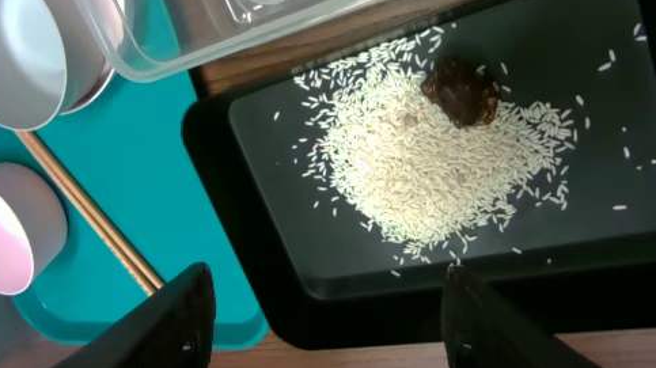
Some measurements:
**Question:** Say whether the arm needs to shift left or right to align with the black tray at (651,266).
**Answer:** right

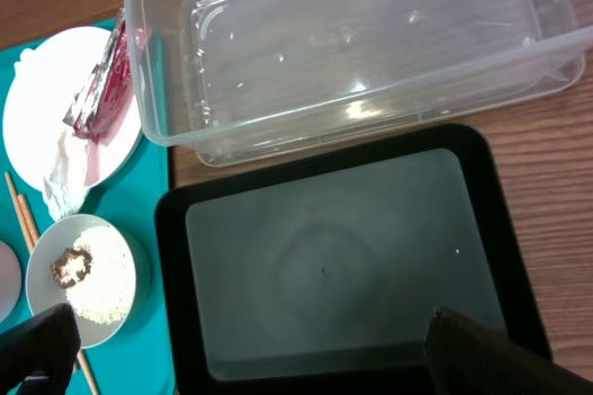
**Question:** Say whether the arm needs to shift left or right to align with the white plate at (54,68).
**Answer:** left

